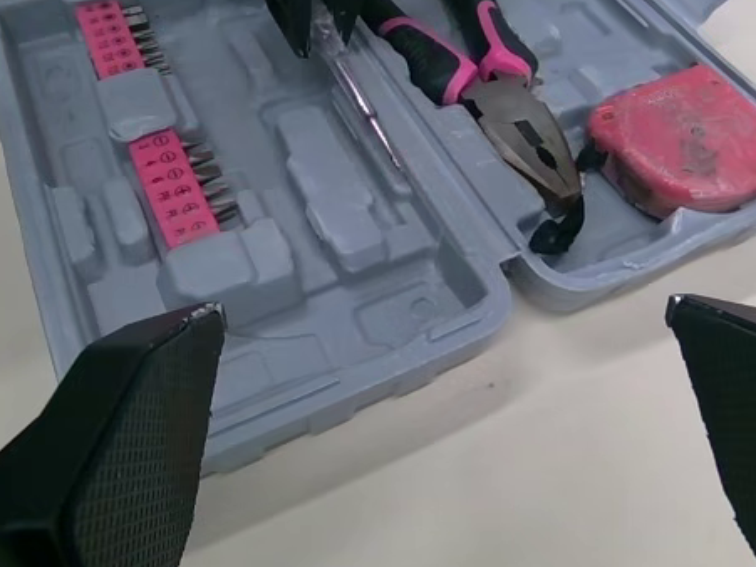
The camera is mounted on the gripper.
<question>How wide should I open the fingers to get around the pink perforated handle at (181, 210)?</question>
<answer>1.5 cm</answer>
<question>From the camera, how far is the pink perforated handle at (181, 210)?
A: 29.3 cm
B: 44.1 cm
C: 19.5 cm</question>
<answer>C</answer>
